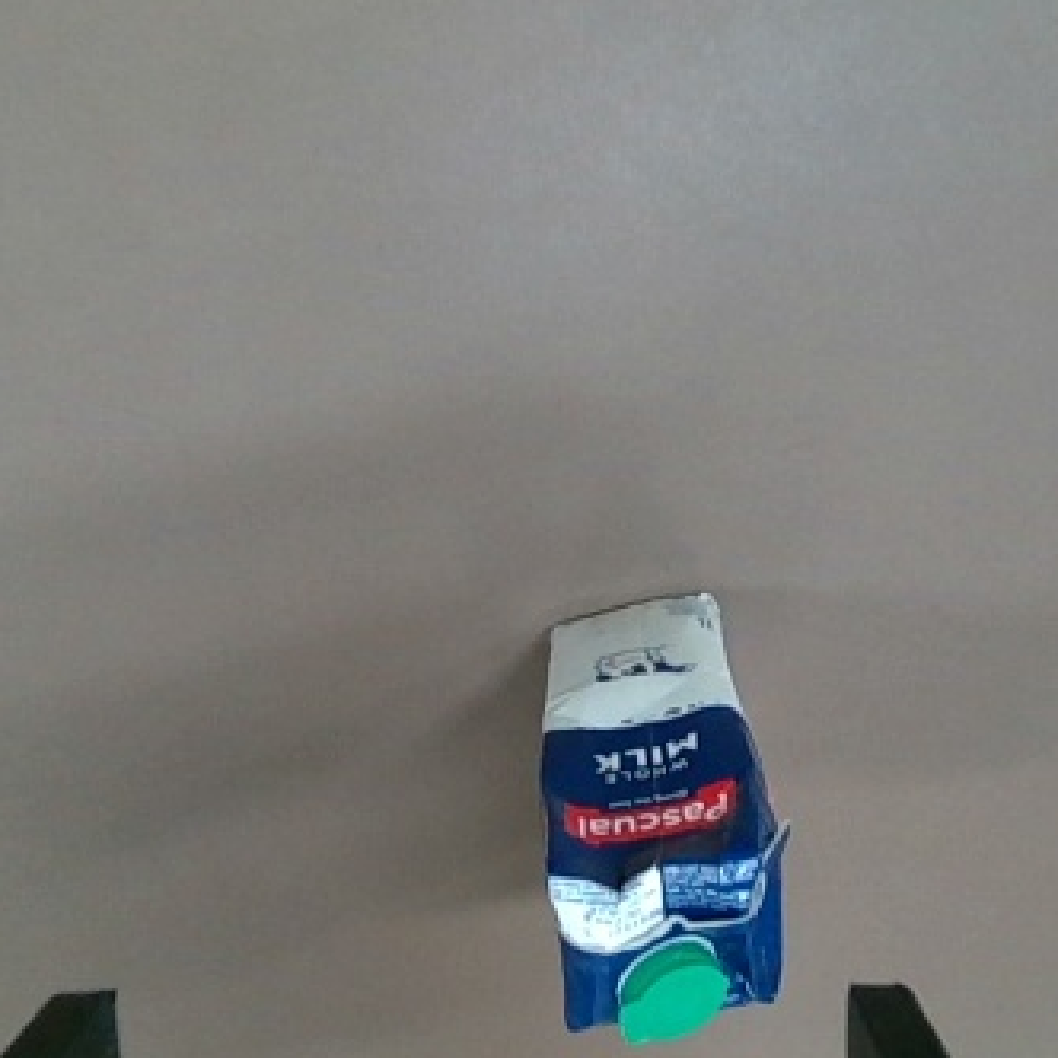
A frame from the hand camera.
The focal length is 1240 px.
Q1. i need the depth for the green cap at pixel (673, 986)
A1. Close to 0.365 m.

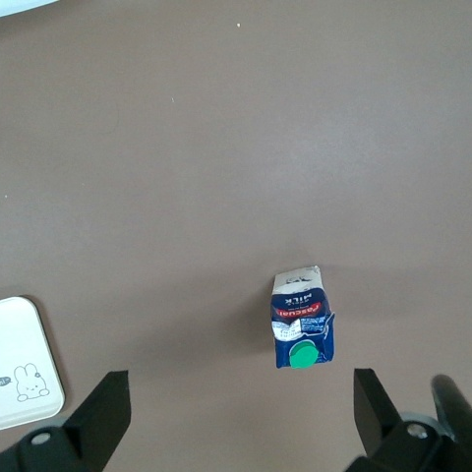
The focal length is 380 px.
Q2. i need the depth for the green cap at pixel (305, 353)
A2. Close to 0.437 m.

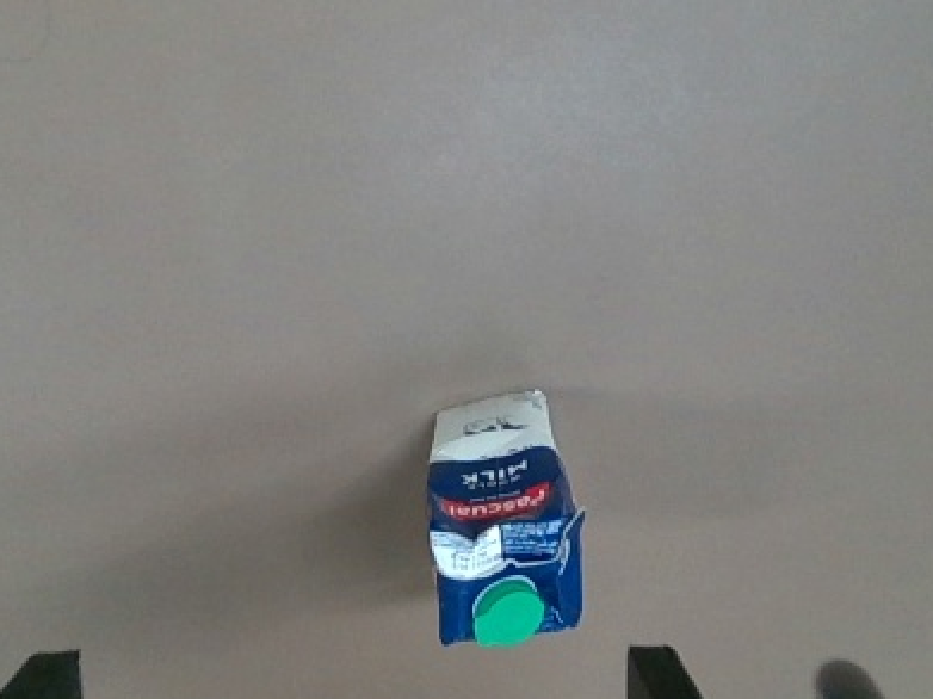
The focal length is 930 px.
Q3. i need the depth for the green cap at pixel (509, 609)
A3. Close to 0.429 m.

